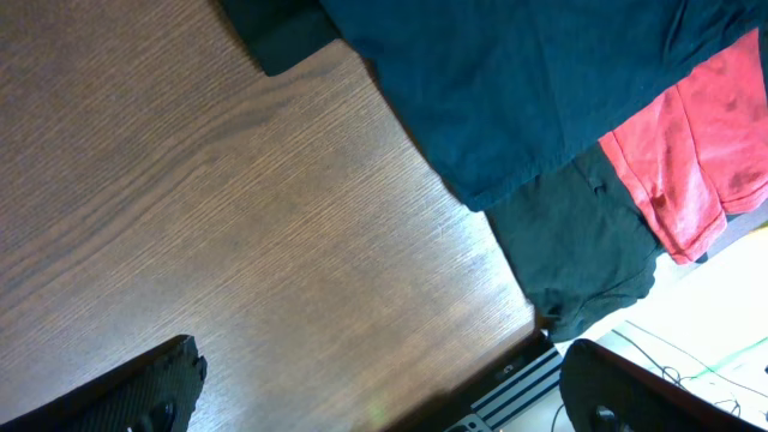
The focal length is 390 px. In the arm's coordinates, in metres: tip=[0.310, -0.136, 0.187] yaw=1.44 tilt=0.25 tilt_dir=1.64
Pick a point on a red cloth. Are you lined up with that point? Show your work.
Red cloth: pixel (687, 150)
Spot straight below the gripper: (314, 163)
Error right in the picture ≈ 0.300 m
Error up in the picture ≈ 0.000 m
Picture right, in the arm's axes = (cos(yaw), sin(yaw)) = (cos(1.44), sin(1.44)) = (0.130, 0.991)
Picture up, in the arm's axes = (-sin(yaw), cos(yaw)) = (-0.991, 0.130)
Move = error right × picture right + error up × picture up = 0.300 × (0.130, 0.991) + 0.000 × (-0.991, 0.130) = (0.039, 0.297) m
Goal = tip + move = (0.310, -0.136) + (0.039, 0.297) = (0.349, 0.161) m
Distance to move = √(0.039² + 0.297²) = 0.300 m
Lined up (within 0.02 m)? 0.300 ≥ 0.02, so no
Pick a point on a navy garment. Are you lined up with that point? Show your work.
Navy garment: pixel (516, 77)
Spot straight below the gripper: (314, 163)
Error right in the picture ≈ 0.136 m
Error up in the picture ≈ 0.057 m
Picture right, in the arm's axes = (cos(yaw), sin(yaw)) = (cos(1.44), sin(1.44)) = (0.130, 0.991)
Picture up, in the arm's axes = (-sin(yaw), cos(yaw)) = (-0.991, 0.130)
Move = error right × picture right + error up × picture up = 0.136 × (0.130, 0.991) + 0.057 × (-0.991, 0.130) = (-0.039, 0.142) m
Goal = tip + move = (0.310, -0.136) + (-0.039, 0.142) = (0.271, 0.006) m
Distance to move = √((-0.039)² + 0.142²) = 0.147 m
Lined up (within 0.02 m)? 0.147 ≥ 0.02, so no
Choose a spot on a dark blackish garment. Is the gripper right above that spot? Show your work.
Dark blackish garment: pixel (582, 250)
Spot straight below the gripper: (314, 163)
Error right in the picture ≈ 0.228 m
Error up in the picture ≈ -0.087 m
Picture right, in the arm's axes = (cos(yaw), sin(yaw)) = (cos(1.44), sin(1.44)) = (0.130, 0.991)
Picture up, in the arm's axes = (-sin(yaw), cos(yaw)) = (-0.991, 0.130)
Move = error right × picture right + error up × picture up = 0.228 × (0.130, 0.991) + (-0.087) × (-0.991, 0.130) = (0.116, 0.215) m
Goal = tip + move = (0.310, -0.136) + (0.116, 0.215) = (0.426, 0.079) m
Distance to move = √(0.116² + 0.215²) = 0.244 m
Lined up (within 0.02 m)? 0.244 ≥ 0.02, so no
